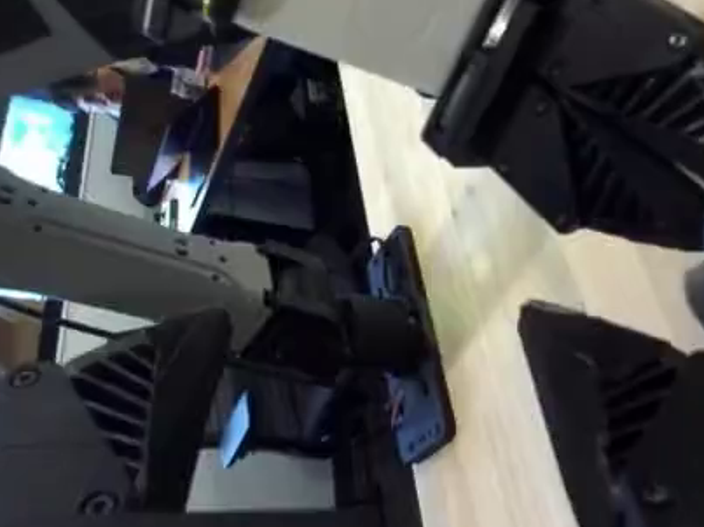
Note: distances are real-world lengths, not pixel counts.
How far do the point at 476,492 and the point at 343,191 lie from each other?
7.816 feet

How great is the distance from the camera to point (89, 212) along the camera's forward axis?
1.299ft

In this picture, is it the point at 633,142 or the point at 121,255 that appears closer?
the point at 633,142

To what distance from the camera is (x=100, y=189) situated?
8.710 ft

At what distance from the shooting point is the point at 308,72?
2.877 meters

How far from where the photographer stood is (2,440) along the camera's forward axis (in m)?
0.123

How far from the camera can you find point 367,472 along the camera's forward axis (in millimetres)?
2480

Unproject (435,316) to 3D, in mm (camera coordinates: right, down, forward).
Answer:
(69, 44, 520)

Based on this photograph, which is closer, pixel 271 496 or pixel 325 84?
pixel 271 496

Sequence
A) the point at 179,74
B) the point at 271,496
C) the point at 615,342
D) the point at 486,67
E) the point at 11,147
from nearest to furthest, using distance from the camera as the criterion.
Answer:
the point at 615,342
the point at 486,67
the point at 179,74
the point at 271,496
the point at 11,147

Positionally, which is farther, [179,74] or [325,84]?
[325,84]

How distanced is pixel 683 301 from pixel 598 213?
102 mm

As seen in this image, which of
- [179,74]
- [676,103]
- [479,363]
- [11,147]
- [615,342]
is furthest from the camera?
[11,147]

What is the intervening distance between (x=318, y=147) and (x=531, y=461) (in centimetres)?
276.2

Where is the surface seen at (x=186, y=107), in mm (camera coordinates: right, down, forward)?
(-470, -444, 1835)

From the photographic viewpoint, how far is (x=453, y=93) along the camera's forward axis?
26.7 centimetres

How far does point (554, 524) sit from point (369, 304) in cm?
21.4

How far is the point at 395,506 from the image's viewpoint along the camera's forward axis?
2.264m

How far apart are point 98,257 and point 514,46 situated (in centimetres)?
26.8

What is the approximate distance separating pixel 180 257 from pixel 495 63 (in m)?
0.246

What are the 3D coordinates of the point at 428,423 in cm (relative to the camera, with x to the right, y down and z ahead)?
(5.9, 12.3, 48.8)

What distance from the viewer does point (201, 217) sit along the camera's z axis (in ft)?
5.968

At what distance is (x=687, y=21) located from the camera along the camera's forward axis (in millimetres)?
209
